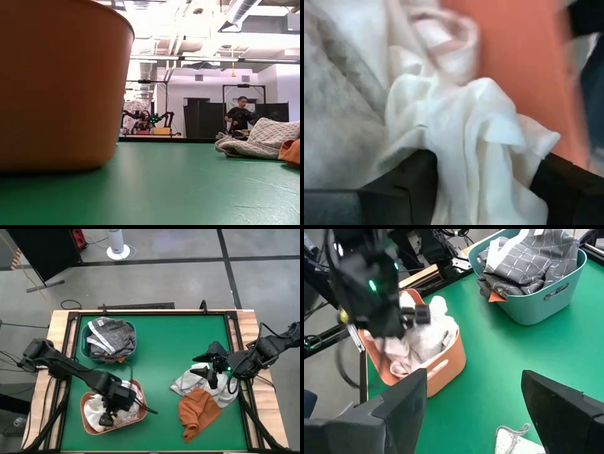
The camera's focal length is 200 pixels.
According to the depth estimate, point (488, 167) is 8.0 centimeters from the camera.
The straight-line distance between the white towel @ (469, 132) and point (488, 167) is 1.6 centimeters.
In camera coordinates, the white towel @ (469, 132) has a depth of 8.2 centimeters.
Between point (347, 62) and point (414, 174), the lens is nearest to point (414, 174).
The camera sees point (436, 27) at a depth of 12.4 centimeters.
